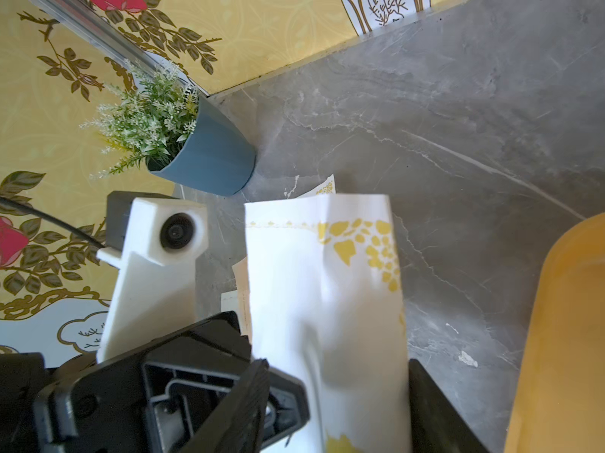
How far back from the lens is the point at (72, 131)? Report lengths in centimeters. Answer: Approximately 54 centimeters
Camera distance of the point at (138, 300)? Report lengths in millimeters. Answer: Approximately 137 millimeters
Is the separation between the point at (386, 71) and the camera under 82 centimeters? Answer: Yep
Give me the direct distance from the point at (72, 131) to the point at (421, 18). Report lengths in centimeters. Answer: Approximately 64 centimeters
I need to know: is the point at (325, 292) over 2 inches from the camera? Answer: Yep
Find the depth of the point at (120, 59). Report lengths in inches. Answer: Approximately 23 inches
